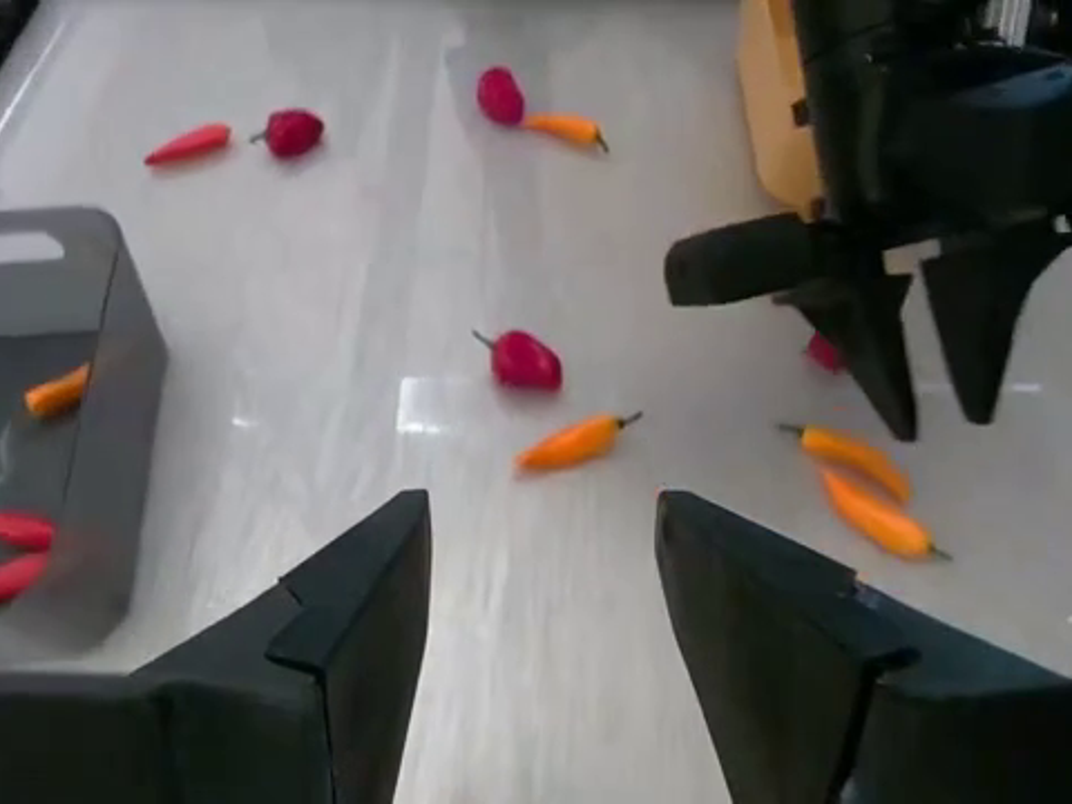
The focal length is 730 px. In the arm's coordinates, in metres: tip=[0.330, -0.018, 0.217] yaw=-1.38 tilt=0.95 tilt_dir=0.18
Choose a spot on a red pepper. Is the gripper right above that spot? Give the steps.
Red pepper: at (293, 126)
Where the gripper would land: (500, 766)
Error right in the image ~ -0.132 m
Error up in the image ~ 0.371 m
Image right, in the arm's axes = (cos(yaw), sin(yaw)) = (cos(-1.38), sin(-1.38)) = (0.190, -0.982)
Image up, in the arm's axes = (-sin(yaw), cos(yaw)) = (0.982, 0.190)
Move = error right * image right + error up * image up = -0.132 * (0.190, -0.982) + 0.371 * (0.982, 0.190) = (0.339, 0.200) m
Goal = tip + move = (0.330, -0.018) + (0.339, 0.200) = (0.669, 0.182) m
Distance to move = sqrt(0.339**2 + 0.200**2) = 0.394 m
Lined up (within 0.02 m)? 0.394 >= 0.02, so no
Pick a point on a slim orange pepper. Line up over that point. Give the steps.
Slim orange pepper: at (581, 443)
Where the gripper would land: (500, 766)
Error right in the image ~ 0.040 m
Error up in the image ~ 0.141 m
Image right, in the arm's axes = (cos(yaw), sin(yaw)) = (cos(-1.38), sin(-1.38)) = (0.190, -0.982)
Image up, in the arm's axes = (-sin(yaw), cos(yaw)) = (0.982, 0.190)
Move = error right * image right + error up * image up = 0.040 * (0.190, -0.982) + 0.141 * (0.982, 0.190) = (0.146, -0.012) m
Goal = tip + move = (0.330, -0.018) + (0.146, -0.012) = (0.476, -0.030) m
Distance to move = sqrt(0.146**2 + (-0.012)**2) = 0.146 m
Lined up to begin with (within 0.02 m)? 0.146 >= 0.02, so no
